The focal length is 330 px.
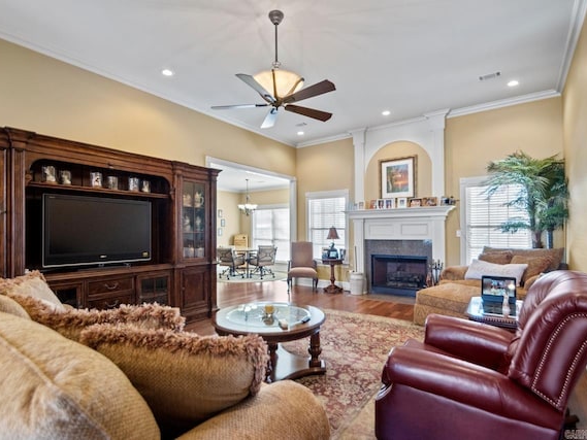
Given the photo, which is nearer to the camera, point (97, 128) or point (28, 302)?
point (28, 302)

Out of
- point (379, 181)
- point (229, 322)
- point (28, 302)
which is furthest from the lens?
point (379, 181)

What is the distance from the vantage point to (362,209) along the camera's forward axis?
21.6 feet

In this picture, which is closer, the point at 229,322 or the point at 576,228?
the point at 229,322

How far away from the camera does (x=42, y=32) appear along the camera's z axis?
3.25 metres

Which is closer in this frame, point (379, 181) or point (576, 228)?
point (576, 228)

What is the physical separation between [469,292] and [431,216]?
203 centimetres

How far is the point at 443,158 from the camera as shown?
579 cm

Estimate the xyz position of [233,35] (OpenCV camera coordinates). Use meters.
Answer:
(-0.62, -1.90, 3.40)

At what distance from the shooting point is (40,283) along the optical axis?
228 centimetres

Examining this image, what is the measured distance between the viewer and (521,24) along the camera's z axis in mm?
3331

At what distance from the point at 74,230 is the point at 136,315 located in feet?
9.88

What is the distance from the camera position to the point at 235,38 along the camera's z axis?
3453 millimetres

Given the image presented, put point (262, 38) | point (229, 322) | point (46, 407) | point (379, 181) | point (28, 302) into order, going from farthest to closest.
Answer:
point (379, 181)
point (262, 38)
point (229, 322)
point (28, 302)
point (46, 407)

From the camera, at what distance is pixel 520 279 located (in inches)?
164

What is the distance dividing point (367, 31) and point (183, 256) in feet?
11.4

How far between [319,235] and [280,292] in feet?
4.97

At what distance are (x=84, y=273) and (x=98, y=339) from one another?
3037 millimetres

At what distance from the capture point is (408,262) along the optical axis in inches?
249

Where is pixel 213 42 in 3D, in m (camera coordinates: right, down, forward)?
(-0.86, -1.89, 3.52)

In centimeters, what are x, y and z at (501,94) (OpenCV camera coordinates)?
(311, -188, 502)

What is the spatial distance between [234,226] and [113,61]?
861 centimetres

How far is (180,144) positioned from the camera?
4.91 metres
